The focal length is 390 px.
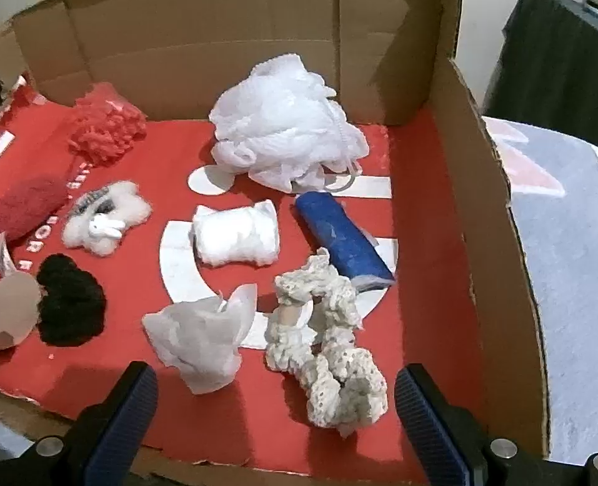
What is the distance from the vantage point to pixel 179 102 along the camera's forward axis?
29.4 cm

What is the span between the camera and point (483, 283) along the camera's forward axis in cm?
14.9

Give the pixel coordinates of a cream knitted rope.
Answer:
(327,350)

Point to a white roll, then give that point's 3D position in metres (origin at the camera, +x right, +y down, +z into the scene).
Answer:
(237, 235), at (-0.032, -0.004, 0.197)

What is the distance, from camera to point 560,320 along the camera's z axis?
0.587 feet

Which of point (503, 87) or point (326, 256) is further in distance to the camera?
point (503, 87)

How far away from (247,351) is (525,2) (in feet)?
3.846

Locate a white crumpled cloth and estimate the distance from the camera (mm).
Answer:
(205, 338), 156 mm

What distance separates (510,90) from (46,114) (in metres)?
1.163

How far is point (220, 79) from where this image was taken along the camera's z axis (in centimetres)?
27.5

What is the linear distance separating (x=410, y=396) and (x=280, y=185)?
146 mm

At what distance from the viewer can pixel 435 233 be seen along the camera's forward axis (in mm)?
199

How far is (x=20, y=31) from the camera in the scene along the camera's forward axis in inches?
9.24

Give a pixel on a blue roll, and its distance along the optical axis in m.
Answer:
(343, 238), 0.195 m

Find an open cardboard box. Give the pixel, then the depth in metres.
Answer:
(490, 219), 0.147 metres

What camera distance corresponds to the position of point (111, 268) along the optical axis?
0.206 m

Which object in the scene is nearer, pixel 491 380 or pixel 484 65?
pixel 491 380

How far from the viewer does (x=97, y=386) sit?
0.520ft

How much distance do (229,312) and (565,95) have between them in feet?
3.014

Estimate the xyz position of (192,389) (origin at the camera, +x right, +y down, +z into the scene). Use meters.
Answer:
(-0.048, 0.066, 0.160)

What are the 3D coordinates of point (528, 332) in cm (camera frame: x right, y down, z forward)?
(7.3, 2.7, 10.4)

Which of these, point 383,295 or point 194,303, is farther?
point 383,295
